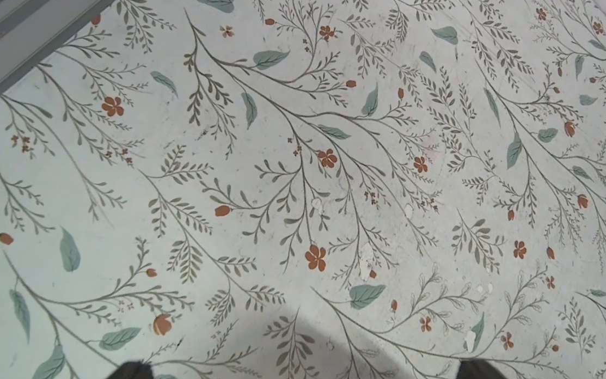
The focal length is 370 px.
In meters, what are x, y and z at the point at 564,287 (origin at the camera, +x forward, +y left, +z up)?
(0.347, -0.253, -0.088)

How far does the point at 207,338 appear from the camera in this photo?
255 mm

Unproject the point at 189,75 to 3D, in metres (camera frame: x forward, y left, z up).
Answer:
(0.277, 0.086, 0.081)

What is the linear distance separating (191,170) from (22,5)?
6.38 inches

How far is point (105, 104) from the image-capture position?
0.847 ft

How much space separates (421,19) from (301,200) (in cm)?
21.1

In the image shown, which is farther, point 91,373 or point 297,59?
point 297,59

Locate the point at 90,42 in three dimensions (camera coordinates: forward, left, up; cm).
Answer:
(26.1, 15.0, 9.8)

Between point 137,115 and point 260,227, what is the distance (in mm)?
115

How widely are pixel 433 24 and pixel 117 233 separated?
325 mm

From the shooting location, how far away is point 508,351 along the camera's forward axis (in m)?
0.318

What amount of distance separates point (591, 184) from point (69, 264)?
0.478 m

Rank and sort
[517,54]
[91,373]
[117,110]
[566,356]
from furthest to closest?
1. [517,54]
2. [566,356]
3. [117,110]
4. [91,373]

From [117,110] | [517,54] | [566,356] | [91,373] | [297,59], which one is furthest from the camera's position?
[517,54]

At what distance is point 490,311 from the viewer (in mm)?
319

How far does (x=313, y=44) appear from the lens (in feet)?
1.017

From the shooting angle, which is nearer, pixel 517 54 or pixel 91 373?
pixel 91 373

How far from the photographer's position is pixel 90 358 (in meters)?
0.236

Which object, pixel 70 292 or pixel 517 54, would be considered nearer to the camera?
pixel 70 292

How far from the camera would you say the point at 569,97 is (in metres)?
0.388

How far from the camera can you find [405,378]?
0.947ft

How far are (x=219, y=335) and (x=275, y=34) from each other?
8.71 inches

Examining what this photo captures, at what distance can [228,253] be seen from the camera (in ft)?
0.874
